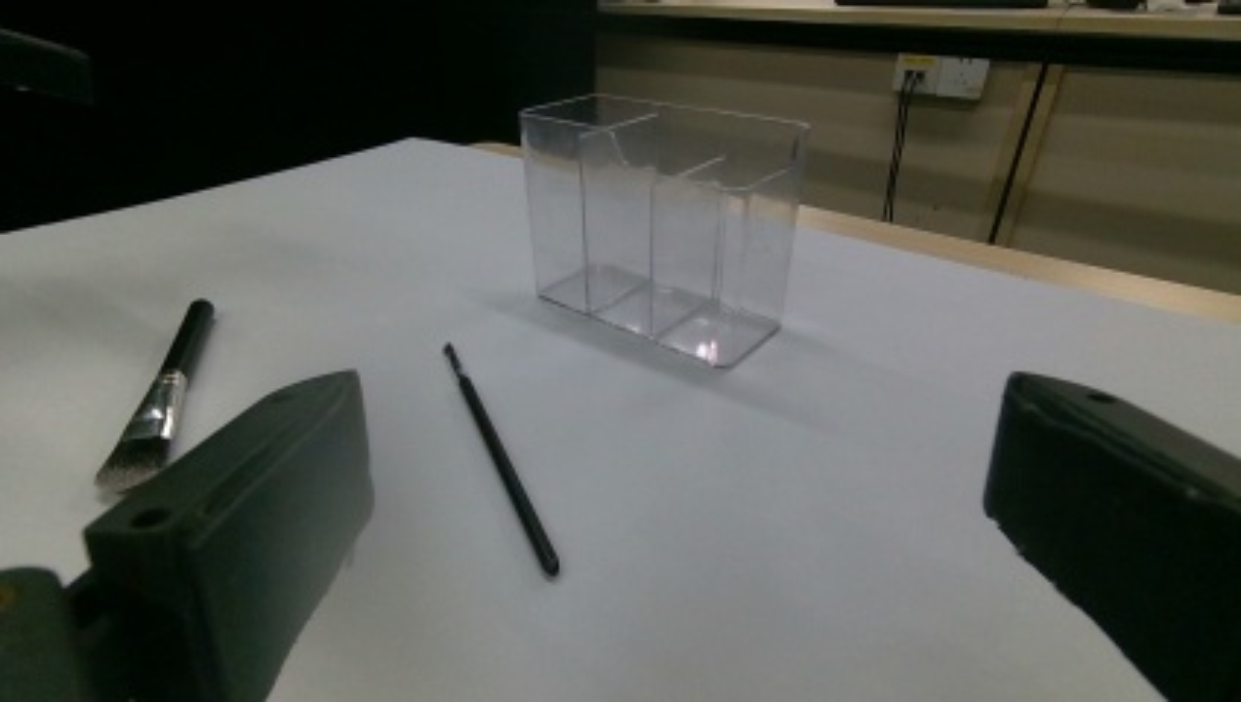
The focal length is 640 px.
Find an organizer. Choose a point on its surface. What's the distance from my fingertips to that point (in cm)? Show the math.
Where the fingertips would meet: pixel (669, 386), depth ≈ 11.2 cm
Organizer: pixel (665, 220), depth ≈ 27.4 cm
Forward = object depth − fingertip depth = 27.4 − 11.2 = 16.2 cm
Right of the fingertips ≈ 1.1 cm
Down from the fingertips ≈ -6.2 cm
Straight-line distance = √(forward² + right² + down²) = √(16.2² + 1.1² + (-6.2)²) = 17.4 cm
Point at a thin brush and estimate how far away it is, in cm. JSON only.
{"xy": [501, 457], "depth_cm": 23.8}
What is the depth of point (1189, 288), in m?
0.420
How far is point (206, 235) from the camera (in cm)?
44.8
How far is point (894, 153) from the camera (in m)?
1.390
